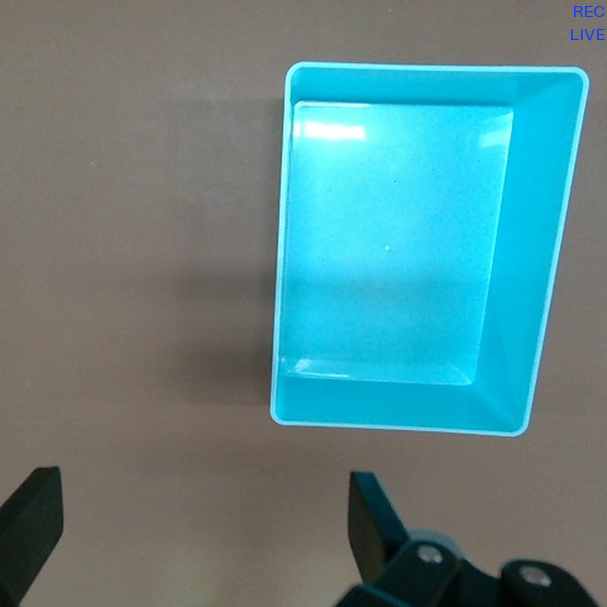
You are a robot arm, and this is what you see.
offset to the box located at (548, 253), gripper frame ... Right: 28.1 centimetres, up: 7.4 centimetres, forward: 26.9 centimetres.
